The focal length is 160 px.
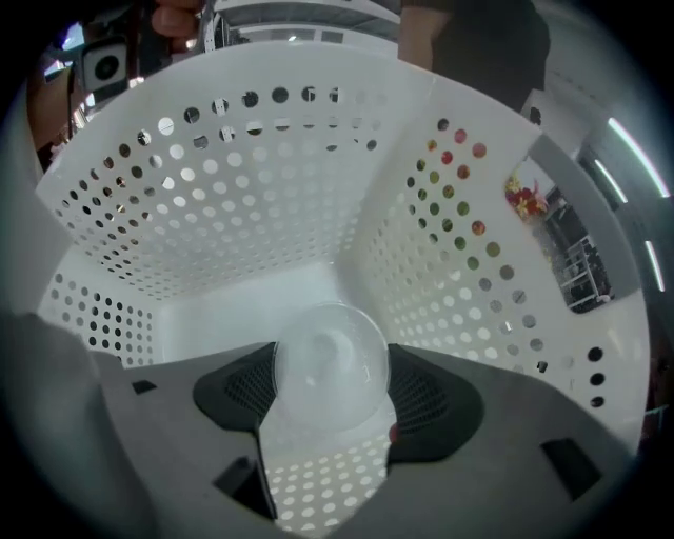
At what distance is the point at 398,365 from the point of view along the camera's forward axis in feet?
0.245

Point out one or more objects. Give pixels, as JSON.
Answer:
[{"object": "white perforated basket", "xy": [262, 200]}, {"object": "clear plastic cup", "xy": [328, 368]}]
